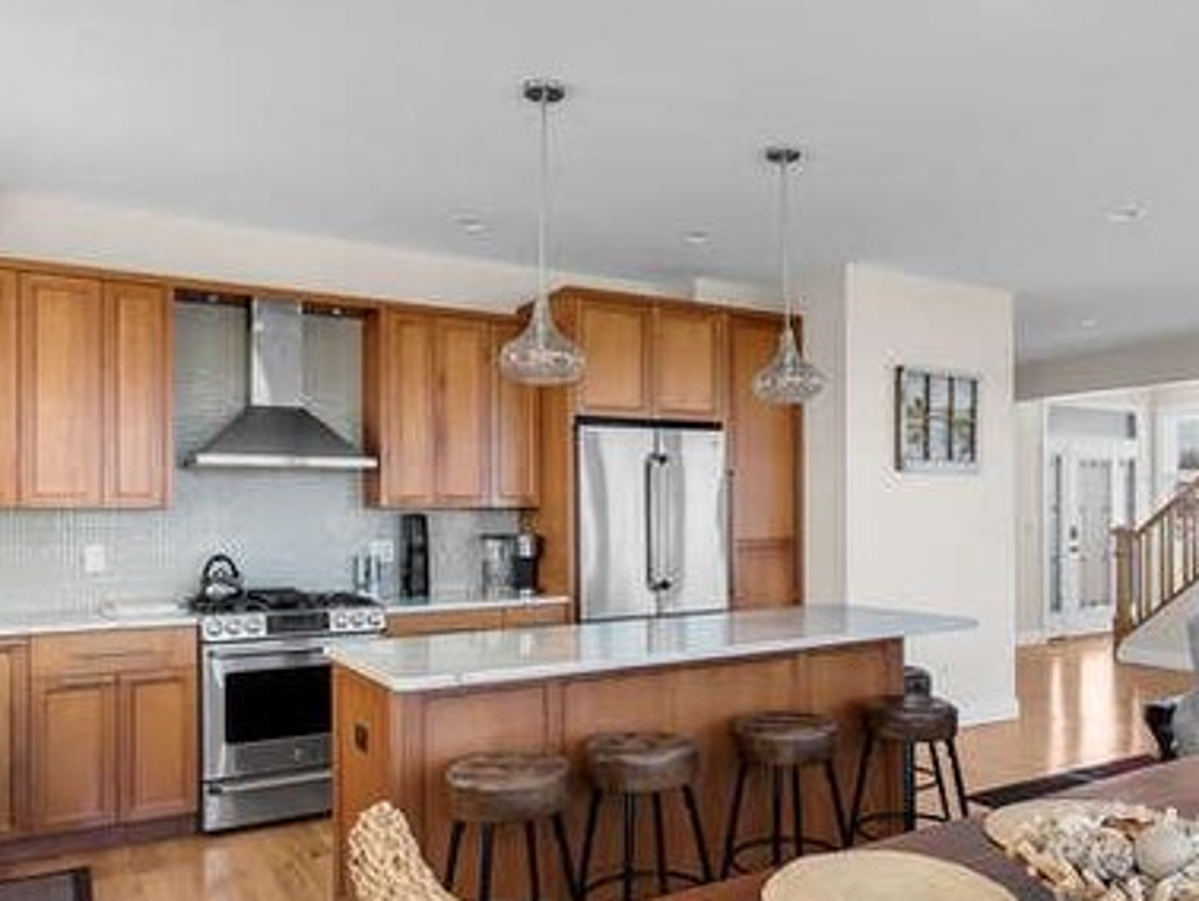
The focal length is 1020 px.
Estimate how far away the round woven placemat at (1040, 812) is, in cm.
177.8
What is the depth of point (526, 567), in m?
5.227
